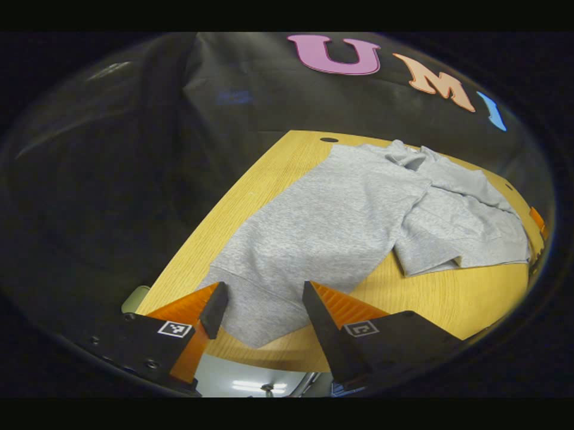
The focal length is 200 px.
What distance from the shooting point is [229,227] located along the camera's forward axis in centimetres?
23.3

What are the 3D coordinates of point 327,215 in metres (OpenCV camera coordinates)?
(0.050, 0.000, 0.230)

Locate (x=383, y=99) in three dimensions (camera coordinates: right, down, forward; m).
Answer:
(0.388, -0.513, 0.542)

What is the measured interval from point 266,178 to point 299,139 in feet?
0.947

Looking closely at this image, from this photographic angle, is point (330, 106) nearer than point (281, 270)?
No

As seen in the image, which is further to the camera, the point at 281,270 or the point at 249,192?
the point at 249,192

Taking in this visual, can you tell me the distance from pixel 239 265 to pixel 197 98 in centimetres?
76.2

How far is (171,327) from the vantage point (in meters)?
0.059

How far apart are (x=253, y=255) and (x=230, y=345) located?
0.325ft

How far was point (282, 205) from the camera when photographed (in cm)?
24.5

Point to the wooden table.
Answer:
(458, 292)

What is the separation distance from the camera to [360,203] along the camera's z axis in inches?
9.78

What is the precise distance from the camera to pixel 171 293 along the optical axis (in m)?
0.152

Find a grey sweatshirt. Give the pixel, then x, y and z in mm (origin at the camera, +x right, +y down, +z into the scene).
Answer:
[339,221], at (62, 8, 222)

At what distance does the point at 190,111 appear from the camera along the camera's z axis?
1.934ft

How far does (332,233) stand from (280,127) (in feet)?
2.184

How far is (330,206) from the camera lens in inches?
9.65

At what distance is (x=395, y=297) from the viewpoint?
14.9 centimetres

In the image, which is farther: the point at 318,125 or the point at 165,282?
the point at 318,125
